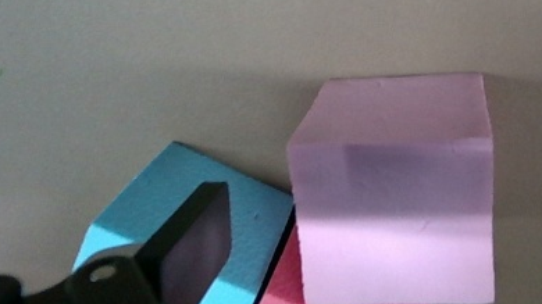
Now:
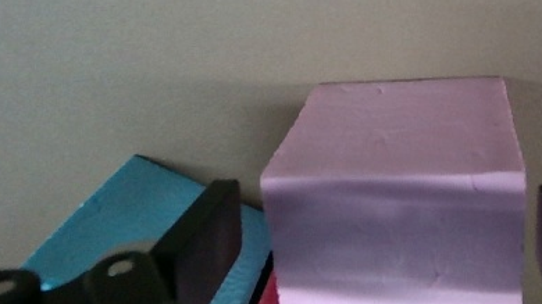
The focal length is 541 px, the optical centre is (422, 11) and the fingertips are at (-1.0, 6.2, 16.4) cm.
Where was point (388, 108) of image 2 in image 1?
[387, 97]
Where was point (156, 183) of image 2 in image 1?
[192, 165]
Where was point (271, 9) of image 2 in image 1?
[290, 17]
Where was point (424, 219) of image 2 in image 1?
[414, 177]
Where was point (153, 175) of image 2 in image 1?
[189, 159]
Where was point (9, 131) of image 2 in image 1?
[68, 120]
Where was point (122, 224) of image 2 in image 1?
[166, 200]
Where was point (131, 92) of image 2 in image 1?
[171, 87]
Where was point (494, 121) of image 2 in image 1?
[471, 104]
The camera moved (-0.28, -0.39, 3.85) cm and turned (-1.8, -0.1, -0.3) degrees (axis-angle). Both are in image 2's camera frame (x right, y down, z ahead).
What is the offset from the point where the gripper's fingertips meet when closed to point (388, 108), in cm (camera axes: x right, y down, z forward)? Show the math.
Same point in image 1: (387, 97)
Lens distortion: small
Corrected for the turn = (387, 97) rotated by (1.8, 0.1, 0.3) degrees = (388, 79)
Shift in y = 79 - 108 = -29 px
Pixels from centre = 79 - 11 = 68 px
Depth = (focal length · move down - pixels from centre · move ahead) / shift = (541 · (-0.39) - 68 · 3.85) / (-29) = (-210.99 - 261.8) / (-29) = -472.79 / (-29) = 16.3 cm
Right of the camera = (x - centre x) · depth / focal length = (388 - 422) · 16.3 / 541 = -1.0 cm
Down from the camera = (y - centre y) · depth / focal length = (108 - 11) · 16.3 / 541 = 2.9 cm
From the fingertips = (right, down, depth) - fingertips = (-1.0, 2.9, 16.3) - (-1.0, 6.2, 16.4) = (0.0, -3.3, -0.1) cm
If I closed now, would that point be between the fingertips? no
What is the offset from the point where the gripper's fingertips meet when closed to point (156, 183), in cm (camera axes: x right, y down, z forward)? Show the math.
Same point in image 1: (192, 165)
Lens distortion: small
Corrected for the turn = (192, 165) rotated by (1.8, 0.1, 0.3) degrees = (194, 145)
Shift in x = 194 - 156 = 38 px
Pixels from centre = 194 - 422 = -228 px
Depth = (focal length · move right - pixels from centre · move ahead) / shift = (541 · (-0.28) - (-228) · 3.85) / 38 = (-151.48 - (-877.8)) / 38 = 726.32 / 38 = 19.1 cm
Right of the camera ≈ -9.5 cm
Down from the camera ≈ 6.2 cm
From the fingertips = (right, down, depth) - fingertips = (-9.5, 6.2, 19.1) - (-1.0, 6.2, 16.4) = (-8.5, 0.0, 2.7) cm
If I closed now, would that point be between the fingertips? no
